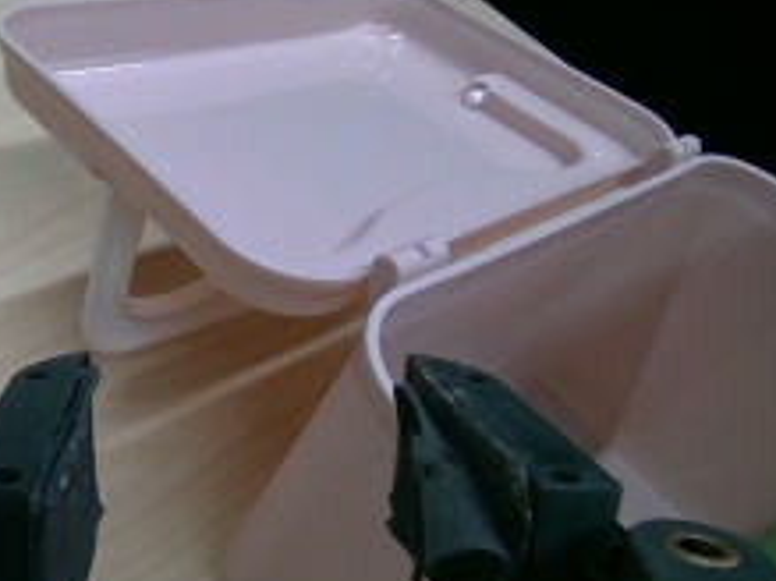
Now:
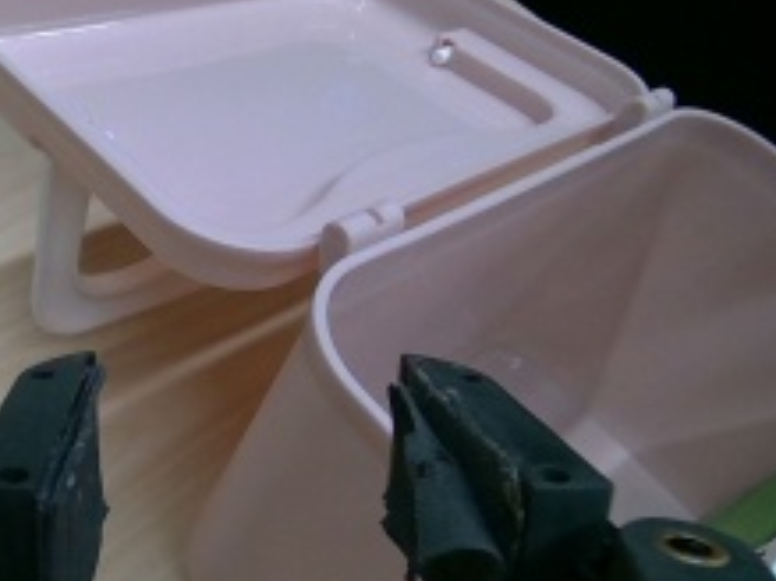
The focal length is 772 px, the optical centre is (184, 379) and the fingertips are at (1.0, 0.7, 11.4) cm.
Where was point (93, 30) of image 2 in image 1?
[150, 65]
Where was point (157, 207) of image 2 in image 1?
[214, 232]
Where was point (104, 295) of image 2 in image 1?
[152, 316]
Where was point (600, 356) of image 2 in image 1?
[626, 388]
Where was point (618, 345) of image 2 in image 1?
[644, 380]
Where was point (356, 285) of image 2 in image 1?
[401, 314]
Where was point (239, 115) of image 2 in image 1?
[283, 149]
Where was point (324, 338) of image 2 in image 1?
[377, 363]
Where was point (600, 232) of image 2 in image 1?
[628, 270]
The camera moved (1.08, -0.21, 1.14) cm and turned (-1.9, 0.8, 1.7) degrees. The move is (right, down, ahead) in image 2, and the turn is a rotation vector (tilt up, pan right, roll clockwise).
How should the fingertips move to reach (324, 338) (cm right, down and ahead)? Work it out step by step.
Same point in image 1: (377, 363)
Lens distortion: small
With the camera's turn undone = (377, 363) rotated by (1.9, -0.8, -1.7) degrees = (365, 332)
Parallax in x = 365 - 324 = 41 px
Pixels from centre = 365 - 184 = 181 px
Depth = (focal length * move right - pixels from centre * move ahead) / parallax = (772 * 1.08 - 181 * 1.14) / 41 = (833.76 - 206.34) / 41 = 627.42 / 41 = 15.3 cm
Right of the camera = (x - centre x) * depth / focal length = (324 - 184) * 15.3 / 772 = 2.8 cm
Down from the camera = (y - centre y) * depth / focal length = (338 - 379) * 15.3 / 772 = -0.8 cm
Offset = (right, down, depth) - fingertips = (2.8, -0.8, 15.3) - (1.0, 0.7, 11.4) = (1.8, -1.5, 3.9) cm
Between the fingers? no
